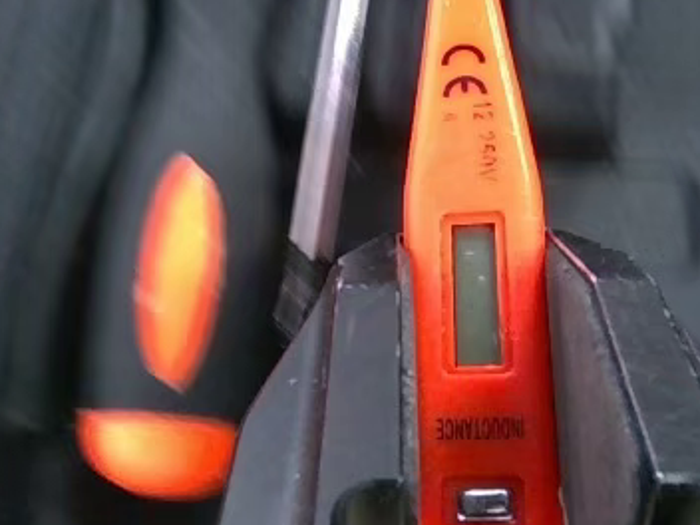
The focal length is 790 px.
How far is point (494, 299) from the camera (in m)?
0.09
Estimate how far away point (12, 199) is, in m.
0.11
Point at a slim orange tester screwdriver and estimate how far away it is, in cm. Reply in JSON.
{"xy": [460, 199], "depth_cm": 9.4}
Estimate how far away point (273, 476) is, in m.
0.06
